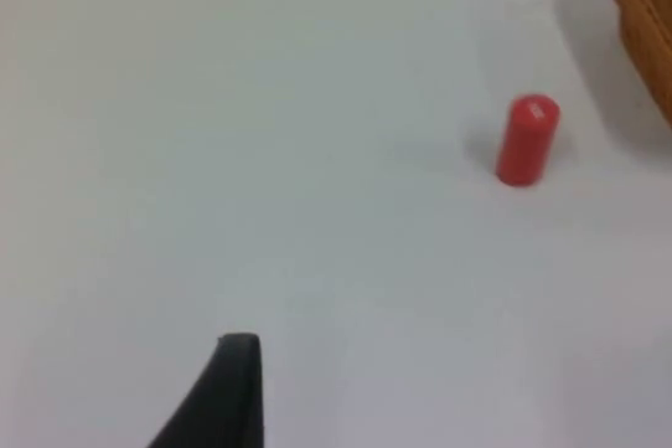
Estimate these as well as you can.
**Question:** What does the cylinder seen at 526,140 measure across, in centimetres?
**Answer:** 2.9 centimetres

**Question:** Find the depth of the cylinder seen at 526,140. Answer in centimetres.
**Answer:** 46.2 centimetres

